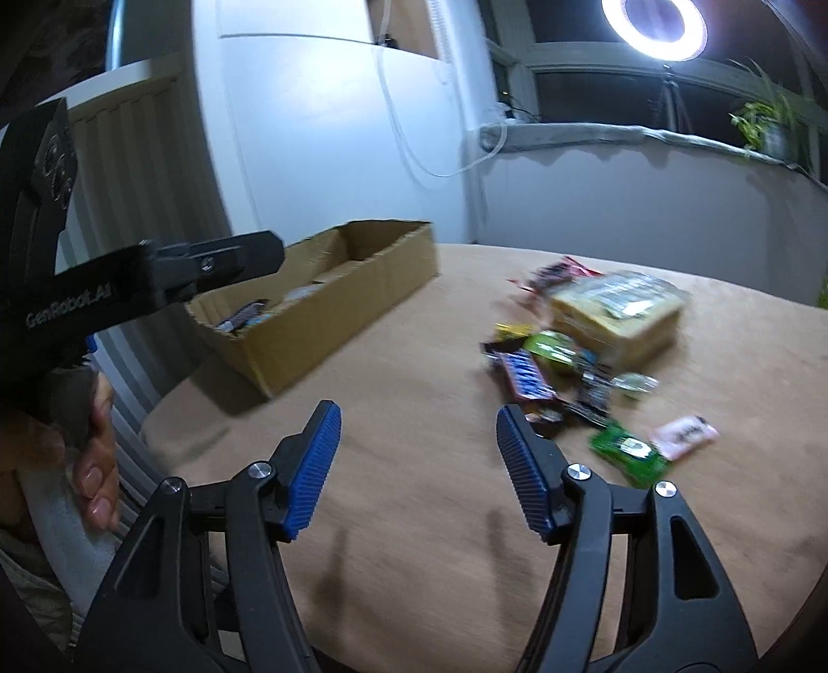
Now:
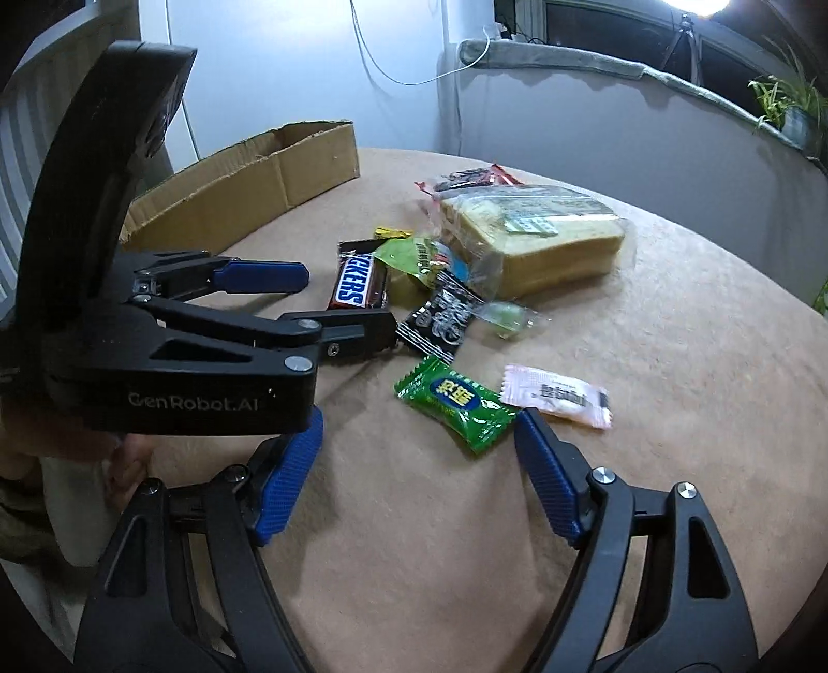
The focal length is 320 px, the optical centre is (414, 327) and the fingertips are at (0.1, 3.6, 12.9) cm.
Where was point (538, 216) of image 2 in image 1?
[631, 302]
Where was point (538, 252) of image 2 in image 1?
[642, 331]
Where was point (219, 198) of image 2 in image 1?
[335, 299]
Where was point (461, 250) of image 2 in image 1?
[582, 338]
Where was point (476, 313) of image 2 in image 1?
[615, 385]
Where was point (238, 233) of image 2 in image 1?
[349, 336]
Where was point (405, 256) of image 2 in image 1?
[549, 350]
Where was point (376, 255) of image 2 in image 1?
[529, 353]
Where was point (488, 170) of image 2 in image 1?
[566, 263]
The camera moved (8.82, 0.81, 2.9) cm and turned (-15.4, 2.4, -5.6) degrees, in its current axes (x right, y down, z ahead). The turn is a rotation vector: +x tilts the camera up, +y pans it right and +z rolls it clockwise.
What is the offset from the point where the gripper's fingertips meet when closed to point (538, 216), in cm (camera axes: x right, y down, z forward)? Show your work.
In image 1: (631, 302)
Lens distortion: too large to triangulate
Estimated depth ~ 17.5 cm
Right of the camera ~ 7.5 cm
Down from the camera ~ -6.7 cm
Offset = (right, down, depth) - fingertips = (7.5, -6.7, 17.5) - (0.1, 3.6, 12.9) = (7.4, -10.3, 4.6) cm
Would closing now pinch that exact spot? no
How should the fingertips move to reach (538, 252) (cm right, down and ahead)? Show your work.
In image 1: (642, 331)
Lens distortion: too large to triangulate
Estimated depth ~ 15.6 cm
Right of the camera ~ 6.5 cm
Down from the camera ~ -3.9 cm
Offset = (right, down, depth) - fingertips = (6.5, -3.9, 15.6) - (0.1, 3.6, 12.9) = (6.4, -7.5, 2.7) cm
Would closing now pinch that exact spot? no
